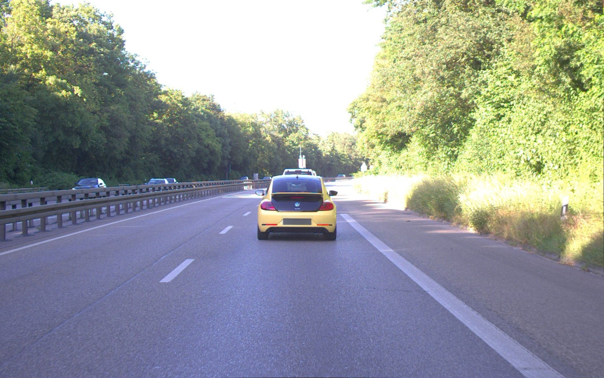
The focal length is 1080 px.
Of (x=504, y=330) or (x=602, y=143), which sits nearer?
(x=504, y=330)

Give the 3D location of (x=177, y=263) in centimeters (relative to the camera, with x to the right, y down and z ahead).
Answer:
(-204, 129, 1793)

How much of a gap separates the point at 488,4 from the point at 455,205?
70.0 feet

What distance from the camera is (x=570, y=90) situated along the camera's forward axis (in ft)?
102

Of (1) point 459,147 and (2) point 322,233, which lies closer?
(2) point 322,233

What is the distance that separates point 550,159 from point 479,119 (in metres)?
19.3

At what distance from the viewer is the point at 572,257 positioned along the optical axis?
19205 mm

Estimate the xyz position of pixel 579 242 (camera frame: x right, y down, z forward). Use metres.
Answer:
(5.04, 1.03, 19.41)

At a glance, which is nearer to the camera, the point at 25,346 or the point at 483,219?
the point at 25,346

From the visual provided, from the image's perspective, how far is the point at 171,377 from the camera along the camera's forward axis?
813 centimetres

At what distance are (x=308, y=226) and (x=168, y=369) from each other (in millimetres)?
14389

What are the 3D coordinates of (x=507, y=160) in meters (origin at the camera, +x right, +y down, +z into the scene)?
(8.44, -0.98, 43.93)

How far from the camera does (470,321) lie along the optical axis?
11.1 meters

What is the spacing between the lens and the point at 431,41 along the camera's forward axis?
60556mm

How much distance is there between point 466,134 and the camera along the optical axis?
57.2 metres

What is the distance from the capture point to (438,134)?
66535 millimetres

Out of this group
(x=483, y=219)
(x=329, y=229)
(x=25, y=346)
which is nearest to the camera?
(x=25, y=346)

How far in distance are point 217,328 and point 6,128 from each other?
71.4 meters

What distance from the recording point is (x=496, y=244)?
23416 mm

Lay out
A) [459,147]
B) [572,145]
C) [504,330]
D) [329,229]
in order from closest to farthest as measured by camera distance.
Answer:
1. [504,330]
2. [329,229]
3. [572,145]
4. [459,147]

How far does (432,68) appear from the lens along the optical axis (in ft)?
176

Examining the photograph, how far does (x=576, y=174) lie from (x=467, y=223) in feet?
12.2

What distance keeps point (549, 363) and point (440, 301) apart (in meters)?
4.06
